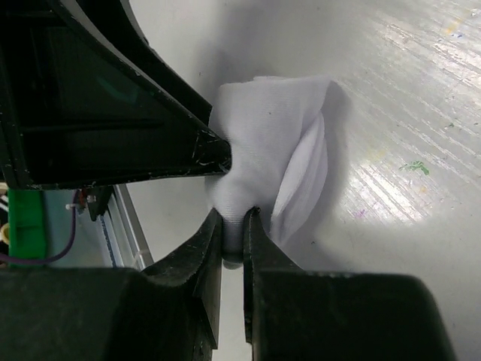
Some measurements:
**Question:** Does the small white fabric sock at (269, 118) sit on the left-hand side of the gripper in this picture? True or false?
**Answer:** False.

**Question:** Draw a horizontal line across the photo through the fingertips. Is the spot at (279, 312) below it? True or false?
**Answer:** True.

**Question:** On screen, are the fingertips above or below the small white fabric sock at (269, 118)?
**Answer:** In the image, the fingertips are below the small white fabric sock at (269, 118).

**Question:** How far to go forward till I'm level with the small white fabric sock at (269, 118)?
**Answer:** Projected onto the approach axis, the distance from the fingertips to the small white fabric sock at (269, 118) comes to 0.8 in.

